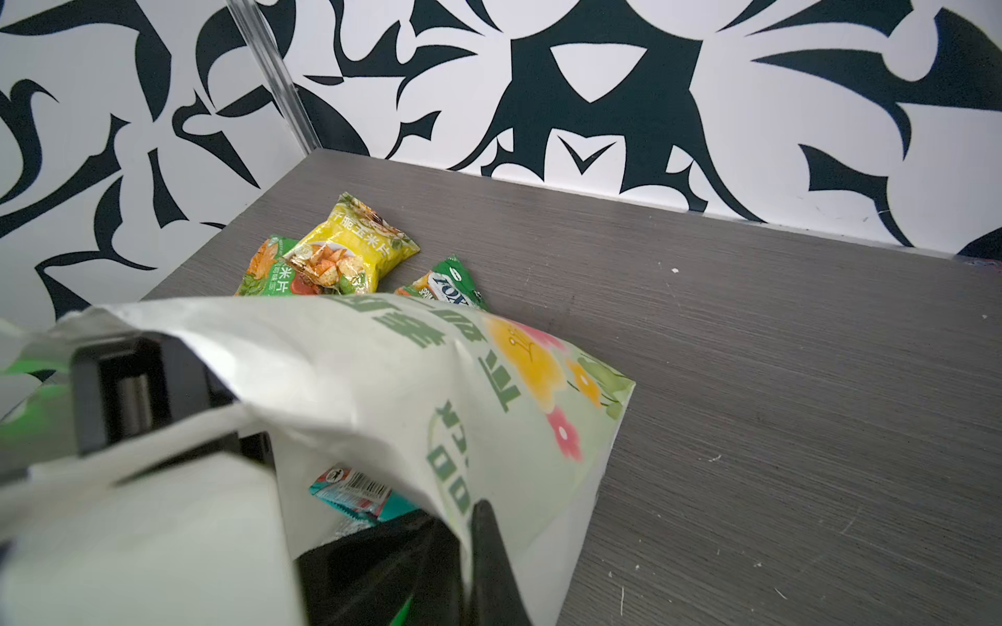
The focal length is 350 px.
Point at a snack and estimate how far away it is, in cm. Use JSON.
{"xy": [353, 249], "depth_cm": 44.2}
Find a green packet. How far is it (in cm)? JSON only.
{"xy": [269, 279], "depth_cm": 47.5}
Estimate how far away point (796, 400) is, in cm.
32.2
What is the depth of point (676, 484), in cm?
29.6
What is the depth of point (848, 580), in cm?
24.8
